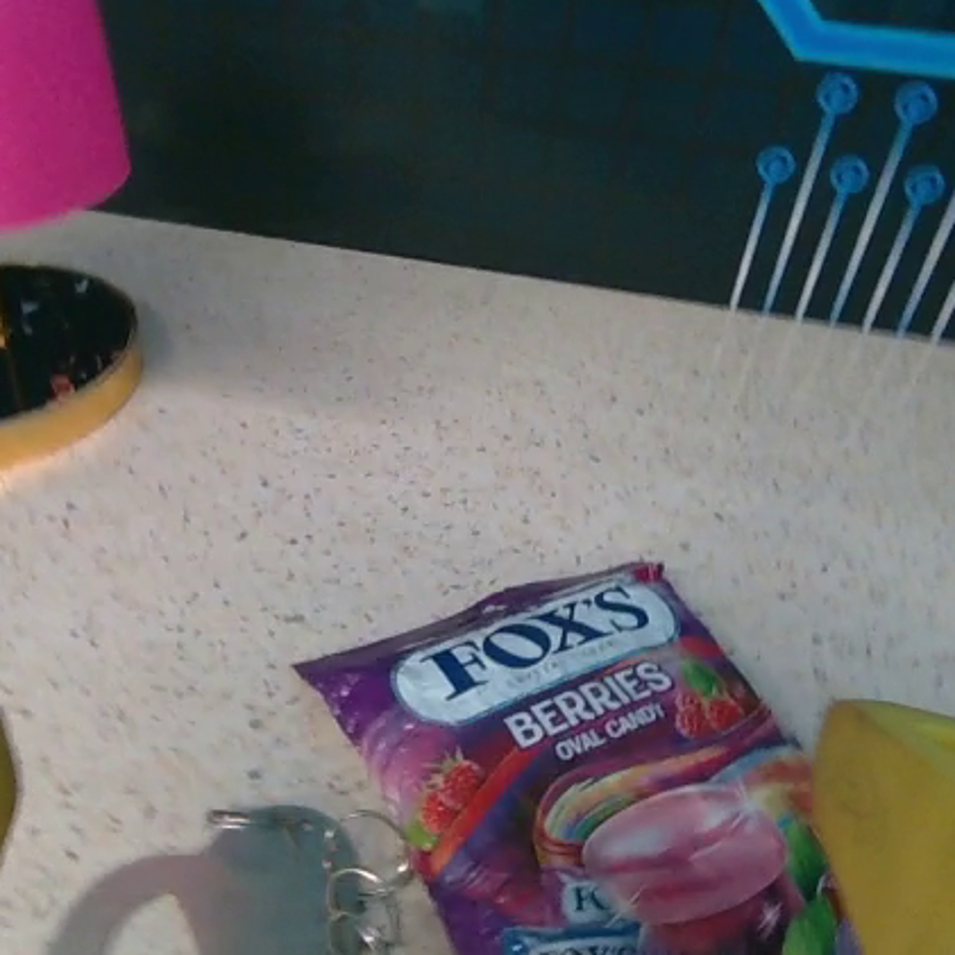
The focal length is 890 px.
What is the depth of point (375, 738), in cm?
25.7
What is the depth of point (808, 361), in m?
0.47
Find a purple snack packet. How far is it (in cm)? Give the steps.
Position in the image: (593, 786)
Edge pixels: (416, 863), (781, 731)
Span in the image = sqrt((781 - 416)**2 + (863 - 731)**2) = 388 px
Actual span ~ 11.2 cm
Depth = focal length * actual span / span in the image = 890 * 11.2 / 388 = 25.7 cm
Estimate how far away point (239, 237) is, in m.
0.55
